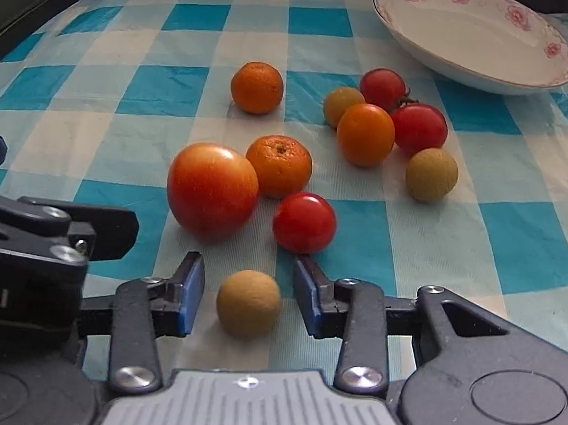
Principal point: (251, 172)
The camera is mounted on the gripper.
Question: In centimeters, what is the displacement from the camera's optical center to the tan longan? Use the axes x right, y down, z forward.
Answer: (0.0, 4.4, 12.5)

